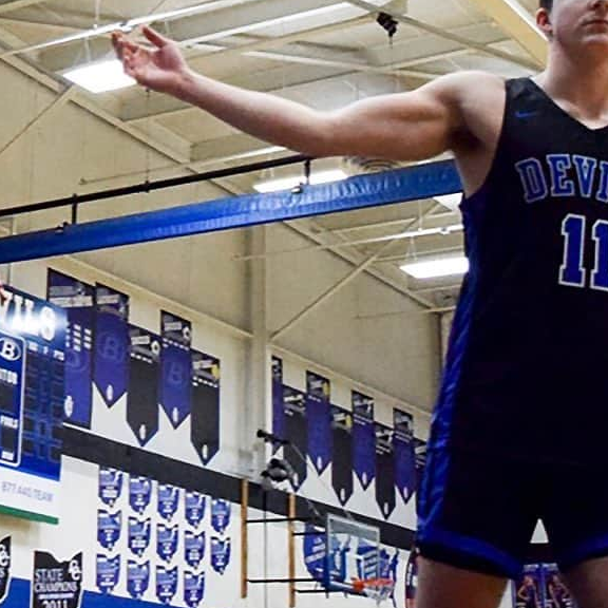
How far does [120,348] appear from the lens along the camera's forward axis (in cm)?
1588

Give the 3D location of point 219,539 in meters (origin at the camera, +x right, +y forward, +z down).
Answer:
(-0.99, 17.01, 2.74)

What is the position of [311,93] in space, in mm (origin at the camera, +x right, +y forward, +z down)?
(92, 16522, -2413)

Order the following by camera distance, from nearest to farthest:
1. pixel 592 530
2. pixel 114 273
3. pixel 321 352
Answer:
pixel 592 530 < pixel 114 273 < pixel 321 352

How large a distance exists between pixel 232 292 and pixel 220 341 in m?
0.78

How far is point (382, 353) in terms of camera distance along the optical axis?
2176cm

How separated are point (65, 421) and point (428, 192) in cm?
477

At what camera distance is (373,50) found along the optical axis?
15698mm

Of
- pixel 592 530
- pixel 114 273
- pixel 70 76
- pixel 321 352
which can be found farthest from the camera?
pixel 321 352

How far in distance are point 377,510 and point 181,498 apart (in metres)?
5.06

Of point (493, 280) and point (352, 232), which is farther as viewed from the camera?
point (352, 232)

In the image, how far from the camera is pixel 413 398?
22488 mm

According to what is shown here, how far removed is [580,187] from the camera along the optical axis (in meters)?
2.61

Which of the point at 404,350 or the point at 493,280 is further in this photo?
the point at 404,350

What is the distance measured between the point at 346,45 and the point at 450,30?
1129mm

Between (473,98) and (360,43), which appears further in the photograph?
(360,43)

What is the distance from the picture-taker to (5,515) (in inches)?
538

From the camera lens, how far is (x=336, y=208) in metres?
12.9

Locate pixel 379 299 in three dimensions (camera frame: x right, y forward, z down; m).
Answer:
(1.13, 21.83, -0.07)

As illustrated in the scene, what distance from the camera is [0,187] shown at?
14570 millimetres

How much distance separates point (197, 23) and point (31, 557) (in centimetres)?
559

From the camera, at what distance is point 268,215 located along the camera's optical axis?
13.0 m

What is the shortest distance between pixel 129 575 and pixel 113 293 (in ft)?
9.96
